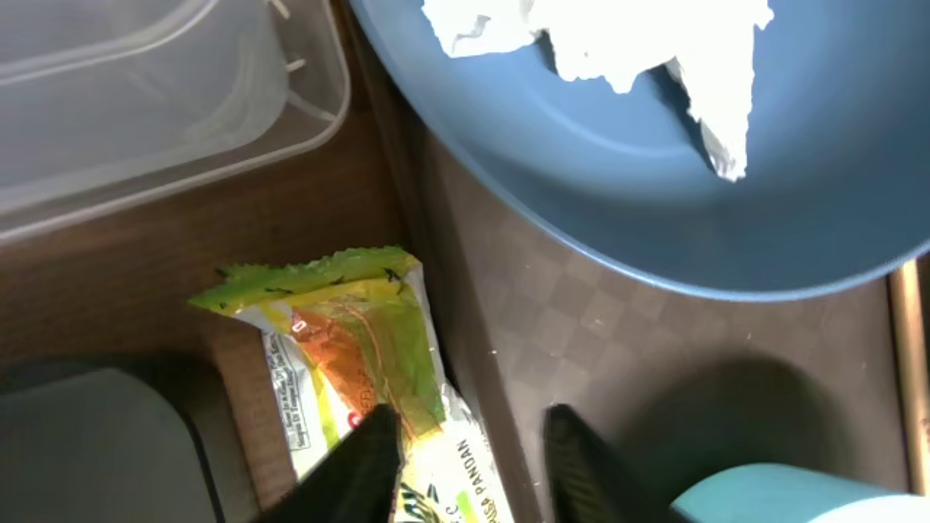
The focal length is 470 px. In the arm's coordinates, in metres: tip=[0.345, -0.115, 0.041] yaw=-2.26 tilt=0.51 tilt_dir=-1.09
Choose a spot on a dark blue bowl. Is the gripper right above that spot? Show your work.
Dark blue bowl: pixel (586, 154)
Spot straight below the gripper: (444, 398)
Gap right in the picture ≈ 0.046 m
Gap up in the picture ≈ 0.068 m
Picture right, in the arm's axes = (cos(yaw), sin(yaw)) = (cos(-2.26), sin(-2.26)) = (-0.636, -0.772)
Picture up, in the arm's axes = (-sin(yaw), cos(yaw)) = (0.772, -0.636)
Move = gap right × picture right + gap up × picture up = 0.046 × (-0.636, -0.772) + 0.068 × (0.772, -0.636) = (0.023, -0.079) m
Goal = tip + move = (0.345, -0.115) + (0.023, -0.079) = (0.368, -0.194) m
Length of the move = √(0.023² + (-0.079)²) = 0.082 m
Lined up (within 0.02 m)? 0.082 ≥ 0.02, so no
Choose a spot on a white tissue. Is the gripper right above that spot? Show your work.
White tissue: pixel (618, 37)
Spot straight below the gripper: (444, 398)
Gap right in the picture ≈ 0.046 m
Gap up in the picture ≈ 0.095 m
Picture right, in the arm's axes = (cos(yaw), sin(yaw)) = (cos(-2.26), sin(-2.26)) = (-0.636, -0.772)
Picture up, in the arm's axes = (-sin(yaw), cos(yaw)) = (0.772, -0.636)
Move = gap right × picture right + gap up × picture up = 0.046 × (-0.636, -0.772) + 0.095 × (0.772, -0.636) = (0.044, -0.096) m
Goal = tip + move = (0.345, -0.115) + (0.044, -0.096) = (0.389, -0.211) m
Length of the move = √(0.044² + (-0.096)²) = 0.106 m
Lined up (within 0.02 m)? 0.106 ≥ 0.02, so no
